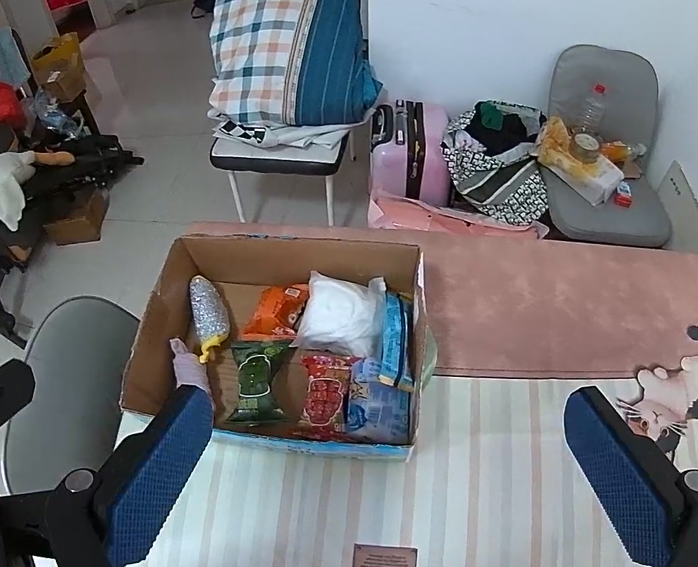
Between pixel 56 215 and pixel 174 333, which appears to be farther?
pixel 56 215

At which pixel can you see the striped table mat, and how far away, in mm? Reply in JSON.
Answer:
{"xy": [459, 489], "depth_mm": 461}

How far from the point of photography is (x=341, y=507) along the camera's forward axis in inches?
18.15

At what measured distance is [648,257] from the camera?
2.029 ft

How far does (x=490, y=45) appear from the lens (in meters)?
1.068

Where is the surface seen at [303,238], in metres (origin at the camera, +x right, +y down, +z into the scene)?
(-0.058, -0.057, 0.538)

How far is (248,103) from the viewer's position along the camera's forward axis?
1181 millimetres

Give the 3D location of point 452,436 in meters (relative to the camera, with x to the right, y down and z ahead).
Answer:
(0.127, 0.193, 0.499)

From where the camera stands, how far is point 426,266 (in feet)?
2.092

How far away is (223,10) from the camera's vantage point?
3.710 ft

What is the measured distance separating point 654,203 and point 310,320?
1162 millimetres

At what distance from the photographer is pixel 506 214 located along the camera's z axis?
3.776ft

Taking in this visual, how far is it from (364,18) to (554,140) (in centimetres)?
70.0

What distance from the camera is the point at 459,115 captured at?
1.277 metres

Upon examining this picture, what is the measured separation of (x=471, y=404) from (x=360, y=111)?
95.2 centimetres

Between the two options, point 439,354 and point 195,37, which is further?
point 195,37

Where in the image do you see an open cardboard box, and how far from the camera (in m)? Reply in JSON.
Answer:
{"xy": [151, 324], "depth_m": 0.501}

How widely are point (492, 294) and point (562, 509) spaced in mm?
326

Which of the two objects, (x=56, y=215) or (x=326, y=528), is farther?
(x=56, y=215)

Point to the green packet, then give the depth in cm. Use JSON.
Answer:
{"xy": [253, 382], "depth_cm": 49.7}
